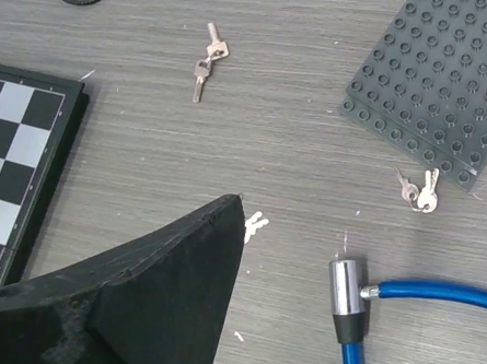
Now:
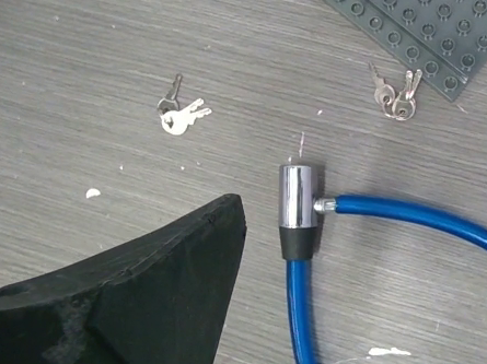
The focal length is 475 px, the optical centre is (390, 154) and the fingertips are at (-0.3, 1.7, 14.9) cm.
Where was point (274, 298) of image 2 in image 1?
out of view
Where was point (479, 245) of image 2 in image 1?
out of view
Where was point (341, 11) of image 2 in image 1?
[367, 127]
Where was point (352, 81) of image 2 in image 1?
[383, 184]
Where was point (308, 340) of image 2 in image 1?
out of view
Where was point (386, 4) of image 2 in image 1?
[403, 119]
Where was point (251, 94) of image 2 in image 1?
[300, 203]
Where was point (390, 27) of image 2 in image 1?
[408, 137]
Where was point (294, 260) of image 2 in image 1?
[348, 343]
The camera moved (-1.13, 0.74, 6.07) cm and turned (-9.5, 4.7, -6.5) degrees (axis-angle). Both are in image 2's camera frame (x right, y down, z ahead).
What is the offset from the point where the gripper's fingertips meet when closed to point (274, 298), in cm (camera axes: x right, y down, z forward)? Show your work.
Same point in image 1: out of view, so can't triangulate
Estimated depth ≈ 31.7 cm
Right of the camera = (x - centre x) × depth / focal length = (274 - 390) × 31.7 / 475 = -7.7 cm
Down from the camera = (y - centre y) × depth / focal length = (298 - 154) × 31.7 / 475 = 9.6 cm
Offset = (right, down, depth) - fingertips = (-7.7, 9.6, 31.7) - (-0.3, 1.7, 14.9) = (-7.4, 7.9, 16.8) cm
Between the fingers? no
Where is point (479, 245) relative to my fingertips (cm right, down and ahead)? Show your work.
Same point in image 1: out of view, so can't triangulate
Estimated depth ≈ 30.1 cm
Right of the camera = (x - centre x) × depth / focal length = (479 - 390) × 30.1 / 475 = 5.6 cm
Down from the camera = (y - centre y) × depth / focal length = (245 - 154) × 30.1 / 475 = 5.8 cm
Offset = (right, down, depth) - fingertips = (5.6, 5.8, 30.1) - (-0.3, 1.7, 14.9) = (5.9, 4.1, 15.2) cm
Between the fingers? no
